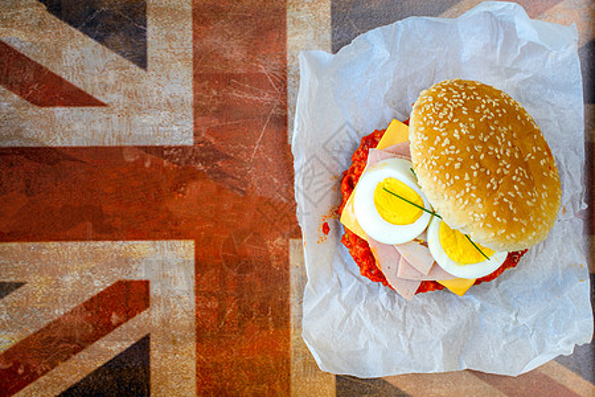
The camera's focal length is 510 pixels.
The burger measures 10.7cm across.
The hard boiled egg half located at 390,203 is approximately 4.2cm in width.
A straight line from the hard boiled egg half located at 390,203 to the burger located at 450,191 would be 3.7cm long.
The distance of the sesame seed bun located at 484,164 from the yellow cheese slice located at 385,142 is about 6.6cm.
